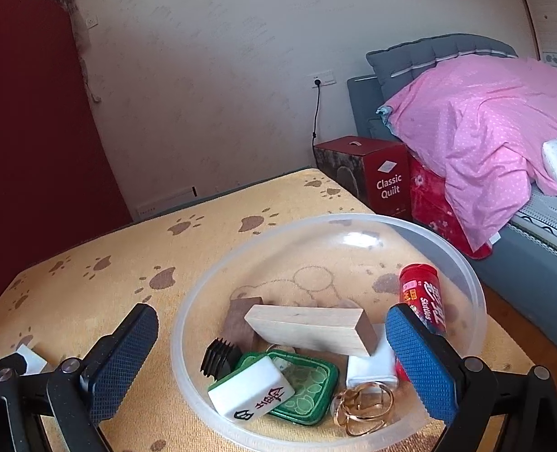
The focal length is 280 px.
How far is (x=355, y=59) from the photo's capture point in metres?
1.496

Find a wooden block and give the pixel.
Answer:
[308, 329]

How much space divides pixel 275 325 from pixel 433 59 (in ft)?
6.278

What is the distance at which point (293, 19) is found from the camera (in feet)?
4.404

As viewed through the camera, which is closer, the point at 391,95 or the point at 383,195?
the point at 383,195

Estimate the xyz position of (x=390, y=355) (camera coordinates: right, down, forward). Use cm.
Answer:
(6.5, 7.5, 14.1)

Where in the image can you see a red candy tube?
(423,299)

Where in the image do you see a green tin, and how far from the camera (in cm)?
(310, 388), 13.8 cm

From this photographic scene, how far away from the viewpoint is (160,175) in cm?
154.5

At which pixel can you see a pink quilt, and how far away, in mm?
(489, 123), 734 mm

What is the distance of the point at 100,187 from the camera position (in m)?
1.219

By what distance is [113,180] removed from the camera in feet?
4.645

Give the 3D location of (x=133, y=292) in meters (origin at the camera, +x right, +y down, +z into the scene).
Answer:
(-0.174, 0.080, 0.297)

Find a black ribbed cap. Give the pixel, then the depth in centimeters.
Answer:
[220, 358], 16.2 centimeters

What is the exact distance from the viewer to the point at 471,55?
1067mm

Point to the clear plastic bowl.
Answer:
(190, 313)

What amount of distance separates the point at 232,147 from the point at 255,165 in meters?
0.171

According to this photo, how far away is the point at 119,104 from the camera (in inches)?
52.31

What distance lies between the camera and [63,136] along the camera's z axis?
930mm

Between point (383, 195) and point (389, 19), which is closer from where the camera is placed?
point (383, 195)

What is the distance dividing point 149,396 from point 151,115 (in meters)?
1.580

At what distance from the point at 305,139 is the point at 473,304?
1.597 meters

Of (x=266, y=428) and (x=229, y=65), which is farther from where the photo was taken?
(x=229, y=65)
